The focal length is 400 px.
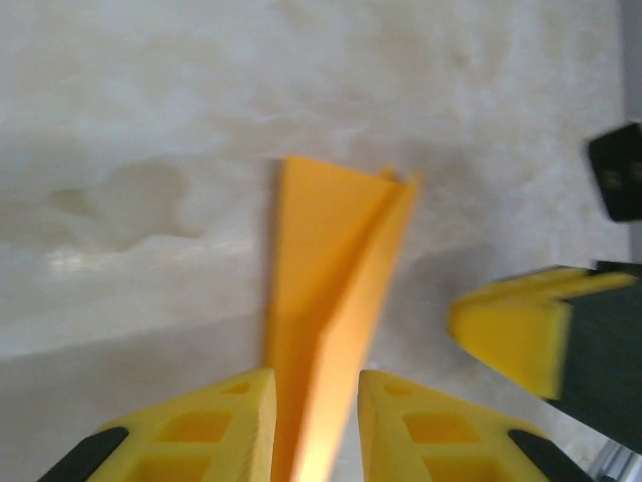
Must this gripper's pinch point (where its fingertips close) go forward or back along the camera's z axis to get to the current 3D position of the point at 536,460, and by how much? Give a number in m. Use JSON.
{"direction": "back", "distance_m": 0.037}

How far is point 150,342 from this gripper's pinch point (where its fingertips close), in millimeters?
61

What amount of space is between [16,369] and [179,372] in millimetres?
44

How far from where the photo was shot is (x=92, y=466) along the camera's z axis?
0.181ft

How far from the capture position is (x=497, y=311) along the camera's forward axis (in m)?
0.144

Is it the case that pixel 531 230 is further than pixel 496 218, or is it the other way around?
pixel 531 230

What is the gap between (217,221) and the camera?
0.456 ft

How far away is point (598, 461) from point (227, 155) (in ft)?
1.610

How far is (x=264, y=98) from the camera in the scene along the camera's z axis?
0.152 metres

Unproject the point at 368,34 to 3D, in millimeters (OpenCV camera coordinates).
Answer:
(26, -102, 190)

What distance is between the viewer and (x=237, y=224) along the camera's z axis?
0.472ft

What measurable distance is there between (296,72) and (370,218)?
0.225 ft

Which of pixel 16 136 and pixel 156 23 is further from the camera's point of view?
pixel 156 23

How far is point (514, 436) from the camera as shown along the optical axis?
0.062 meters

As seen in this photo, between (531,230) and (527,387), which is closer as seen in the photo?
(527,387)

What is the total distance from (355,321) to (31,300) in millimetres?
111

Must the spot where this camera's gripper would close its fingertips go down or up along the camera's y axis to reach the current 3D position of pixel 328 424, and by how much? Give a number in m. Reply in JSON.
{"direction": "down", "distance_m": 0.037}

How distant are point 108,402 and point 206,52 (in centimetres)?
11.8

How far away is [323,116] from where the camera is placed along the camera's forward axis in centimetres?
17.1

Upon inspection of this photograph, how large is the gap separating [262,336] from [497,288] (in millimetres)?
108

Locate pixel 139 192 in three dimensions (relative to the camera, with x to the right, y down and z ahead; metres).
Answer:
(-0.054, -0.016, 0.123)

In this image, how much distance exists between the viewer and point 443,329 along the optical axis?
22.8 centimetres

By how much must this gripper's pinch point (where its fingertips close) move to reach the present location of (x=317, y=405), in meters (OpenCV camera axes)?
(0.000, 0.026, 0.053)

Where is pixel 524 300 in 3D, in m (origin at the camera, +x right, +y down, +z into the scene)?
(0.079, 0.021, 0.147)

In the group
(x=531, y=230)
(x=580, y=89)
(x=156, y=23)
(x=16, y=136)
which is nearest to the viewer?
(x=16, y=136)

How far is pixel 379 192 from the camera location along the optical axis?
0.593 feet

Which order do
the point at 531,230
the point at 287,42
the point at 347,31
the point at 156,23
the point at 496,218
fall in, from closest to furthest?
the point at 156,23 < the point at 287,42 < the point at 347,31 < the point at 496,218 < the point at 531,230
